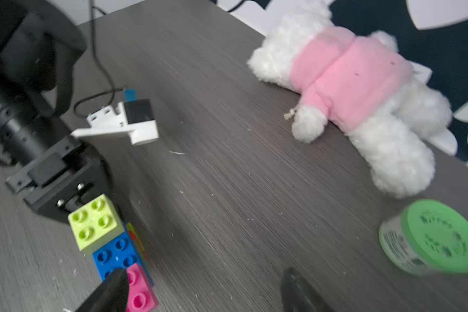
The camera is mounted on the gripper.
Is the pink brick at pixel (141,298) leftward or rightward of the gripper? left
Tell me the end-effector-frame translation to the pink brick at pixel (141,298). left 4.9 centimetres, down 6.9 centimetres, forward 3.4 centimetres
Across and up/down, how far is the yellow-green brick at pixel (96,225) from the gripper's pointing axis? left 9.2 centimetres, down 3.8 centimetres
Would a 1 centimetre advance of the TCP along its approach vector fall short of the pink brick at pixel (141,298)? yep
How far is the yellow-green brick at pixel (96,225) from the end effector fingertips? 12.1 centimetres
